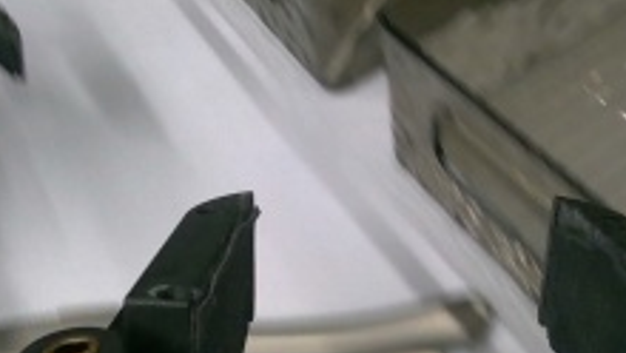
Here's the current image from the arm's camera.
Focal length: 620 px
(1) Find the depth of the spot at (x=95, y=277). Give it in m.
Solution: 0.254m
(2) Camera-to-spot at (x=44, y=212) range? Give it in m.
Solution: 0.278m
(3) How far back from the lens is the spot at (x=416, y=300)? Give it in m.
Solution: 0.224m
